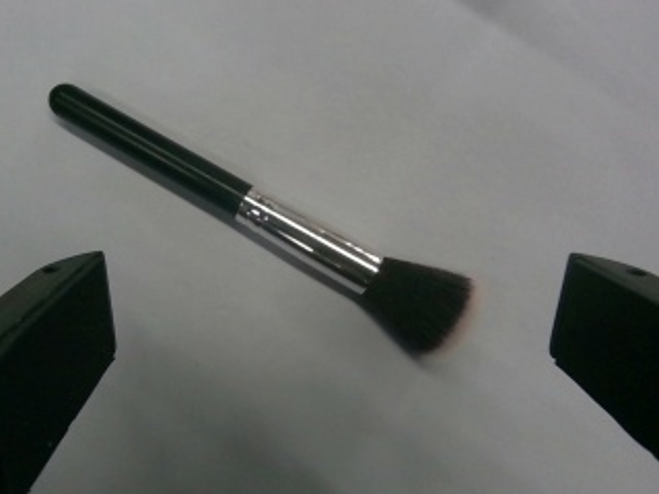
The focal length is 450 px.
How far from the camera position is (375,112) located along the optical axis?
6.15 inches

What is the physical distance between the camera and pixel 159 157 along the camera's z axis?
13.7 centimetres

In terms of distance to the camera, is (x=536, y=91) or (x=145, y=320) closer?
(x=145, y=320)

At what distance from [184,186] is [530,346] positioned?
0.403 feet

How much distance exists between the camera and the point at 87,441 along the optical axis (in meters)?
0.13

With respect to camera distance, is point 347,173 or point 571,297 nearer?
point 571,297

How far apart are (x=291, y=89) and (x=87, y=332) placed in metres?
0.11

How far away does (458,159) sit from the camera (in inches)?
6.18

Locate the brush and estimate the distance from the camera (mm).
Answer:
[192,175], 137 mm

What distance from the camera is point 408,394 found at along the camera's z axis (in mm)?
145

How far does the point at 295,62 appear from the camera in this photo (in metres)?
0.16

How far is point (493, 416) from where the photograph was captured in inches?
5.78

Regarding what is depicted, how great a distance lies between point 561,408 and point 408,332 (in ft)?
0.19

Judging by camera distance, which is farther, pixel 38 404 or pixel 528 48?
pixel 528 48

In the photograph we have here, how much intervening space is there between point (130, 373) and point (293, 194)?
7.8cm

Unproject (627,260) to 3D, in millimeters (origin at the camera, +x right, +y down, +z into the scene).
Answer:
(99, 4, 158)

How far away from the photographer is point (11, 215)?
0.457ft

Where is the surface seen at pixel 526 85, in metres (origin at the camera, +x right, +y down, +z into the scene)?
(0.068, -0.057, 0.163)
